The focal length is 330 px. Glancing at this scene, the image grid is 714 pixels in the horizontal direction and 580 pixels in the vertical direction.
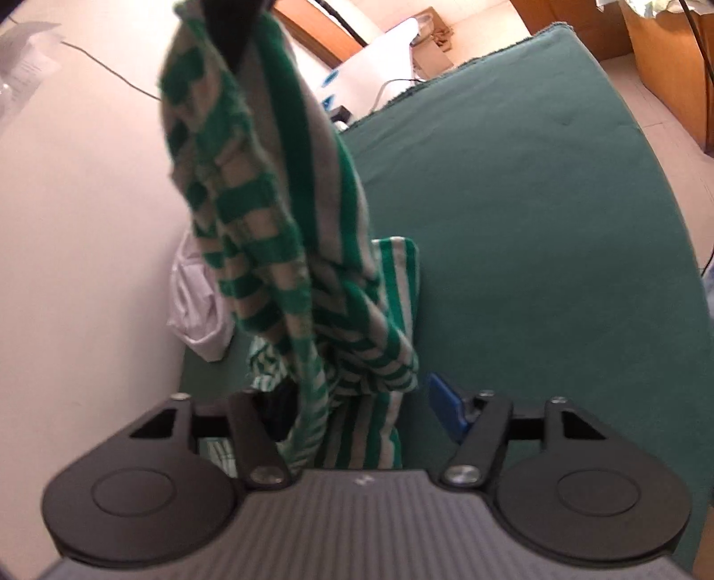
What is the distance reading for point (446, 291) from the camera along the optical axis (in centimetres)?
25.7

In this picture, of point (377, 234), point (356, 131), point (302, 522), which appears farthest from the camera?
point (356, 131)

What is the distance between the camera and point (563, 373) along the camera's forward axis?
0.176m

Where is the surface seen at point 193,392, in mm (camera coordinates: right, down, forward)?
(-311, 169, 508)

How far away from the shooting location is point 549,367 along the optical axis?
183mm

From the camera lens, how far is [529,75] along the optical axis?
270 millimetres

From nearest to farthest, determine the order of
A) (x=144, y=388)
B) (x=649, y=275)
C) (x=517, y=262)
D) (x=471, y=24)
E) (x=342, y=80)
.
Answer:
(x=649, y=275) < (x=517, y=262) < (x=144, y=388) < (x=342, y=80) < (x=471, y=24)

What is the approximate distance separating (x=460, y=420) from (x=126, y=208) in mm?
777

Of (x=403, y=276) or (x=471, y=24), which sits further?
(x=471, y=24)

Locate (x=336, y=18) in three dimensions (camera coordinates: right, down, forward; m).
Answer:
(-0.171, -1.397, 1.229)

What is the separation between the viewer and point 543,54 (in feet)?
0.866

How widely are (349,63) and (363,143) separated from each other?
896 millimetres

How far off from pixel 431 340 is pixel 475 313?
39mm

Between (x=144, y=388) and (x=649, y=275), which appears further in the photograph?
(x=144, y=388)

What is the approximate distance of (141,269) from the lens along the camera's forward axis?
592 millimetres

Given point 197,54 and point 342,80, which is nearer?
point 197,54

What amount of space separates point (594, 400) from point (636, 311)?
61 millimetres

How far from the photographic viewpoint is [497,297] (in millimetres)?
226

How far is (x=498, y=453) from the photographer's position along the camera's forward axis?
68 mm

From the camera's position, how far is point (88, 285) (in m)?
0.488

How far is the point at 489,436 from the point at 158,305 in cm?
72.6

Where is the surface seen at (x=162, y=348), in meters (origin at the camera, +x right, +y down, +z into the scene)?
(-0.442, 0.111, 0.602)

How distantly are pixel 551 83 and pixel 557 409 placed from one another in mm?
327
